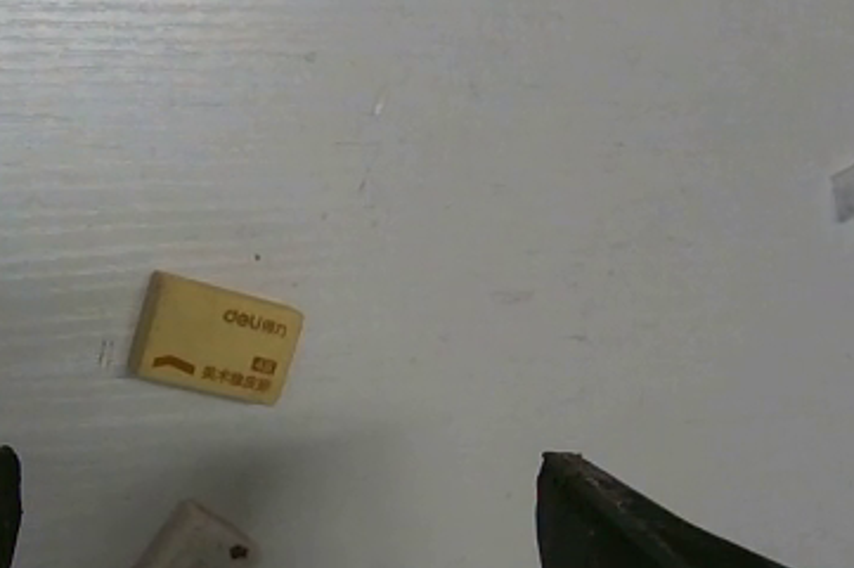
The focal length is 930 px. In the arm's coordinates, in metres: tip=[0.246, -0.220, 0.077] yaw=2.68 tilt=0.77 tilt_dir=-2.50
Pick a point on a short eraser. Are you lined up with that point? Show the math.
Short eraser: pixel (211, 339)
Where the gripper would land if lowered straight down: (180, 395)
Offset right in the picture ≈ 0.008 m
Offset up in the picture ≈ 0.012 m
Picture right, in the arm's axes = (cos(yaw), sin(yaw)) = (cos(2.68), sin(2.68)) = (-0.895, 0.445)
Picture up, in the arm's axes = (-sin(yaw), cos(yaw)) = (-0.445, -0.895)
Move = offset right * picture right + offset up * picture up = 0.008 * (-0.895, 0.445) + 0.012 * (-0.445, -0.895) = (-0.013, -0.007) m
Goal = tip + move = (0.246, -0.220) + (-0.013, -0.007) = (0.233, -0.227) m
Distance to move = sqrt((-0.013)^2 + (-0.007)^2) = 0.015 m
Lined up (within 0.02 m)? 0.015 < 0.02, so yes
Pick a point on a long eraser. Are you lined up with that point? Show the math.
Long eraser: pixel (195, 564)
Where the gripper would land if lowered straight down: (180, 395)
Offset right in the picture ≈ 0.003 m
Offset up in the picture ≈ -0.040 m
Picture right, in the arm's axes = (cos(yaw), sin(yaw)) = (cos(2.68), sin(2.68)) = (-0.895, 0.445)
Picture up, in the arm's axes = (-sin(yaw), cos(yaw)) = (-0.445, -0.895)
Move = offset right * picture right + offset up * picture up = 0.003 * (-0.895, 0.445) + (-0.040) * (-0.445, -0.895) = (0.015, 0.037) m
Goal = tip + move = (0.246, -0.220) + (0.015, 0.037) = (0.261, -0.183) m
Distance to move = sqrt(0.015^2 + 0.037^2) = 0.040 m
Lined up (within 0.02 m)? 0.040 >= 0.02, so no
